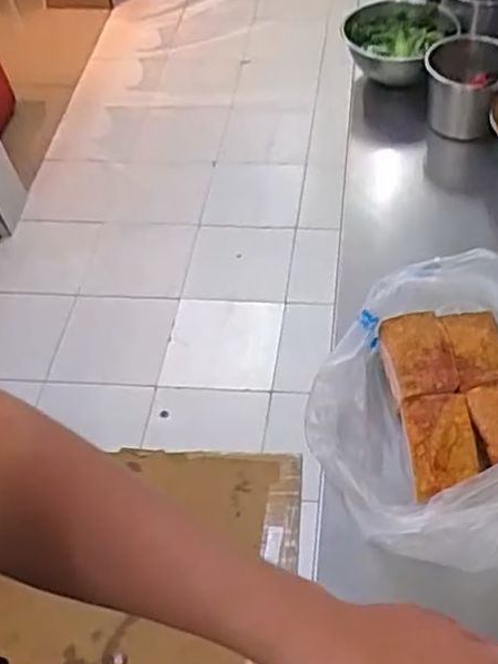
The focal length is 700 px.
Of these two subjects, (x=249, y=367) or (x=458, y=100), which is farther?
(x=249, y=367)

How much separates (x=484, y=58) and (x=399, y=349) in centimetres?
50.4

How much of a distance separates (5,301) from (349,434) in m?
1.783

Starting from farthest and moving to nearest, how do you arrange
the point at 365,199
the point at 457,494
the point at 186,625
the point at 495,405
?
the point at 365,199 → the point at 495,405 → the point at 457,494 → the point at 186,625

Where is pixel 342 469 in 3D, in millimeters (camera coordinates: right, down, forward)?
(84, 123, 608)

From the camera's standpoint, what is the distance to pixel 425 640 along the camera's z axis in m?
0.364

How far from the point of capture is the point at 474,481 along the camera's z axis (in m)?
0.541

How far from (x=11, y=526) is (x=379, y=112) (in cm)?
87.9

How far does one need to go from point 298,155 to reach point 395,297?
1807 mm

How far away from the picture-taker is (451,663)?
0.356 metres

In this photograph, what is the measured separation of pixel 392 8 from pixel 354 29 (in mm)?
94

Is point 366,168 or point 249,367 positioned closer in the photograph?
point 366,168

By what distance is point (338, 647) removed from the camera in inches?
13.70

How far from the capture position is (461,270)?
722mm

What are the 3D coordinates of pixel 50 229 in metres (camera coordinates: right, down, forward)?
(-0.633, -0.323, 2.421)

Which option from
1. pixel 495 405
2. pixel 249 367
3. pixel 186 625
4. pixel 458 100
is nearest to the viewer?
pixel 186 625

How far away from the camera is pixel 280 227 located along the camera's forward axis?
7.355 ft

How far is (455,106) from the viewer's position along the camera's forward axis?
3.096ft

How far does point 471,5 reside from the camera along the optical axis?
1.027 metres

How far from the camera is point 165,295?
2.128 m

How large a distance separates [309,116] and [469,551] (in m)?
2.152

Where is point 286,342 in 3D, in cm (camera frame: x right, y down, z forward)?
(10.8, 3.1, 193.6)
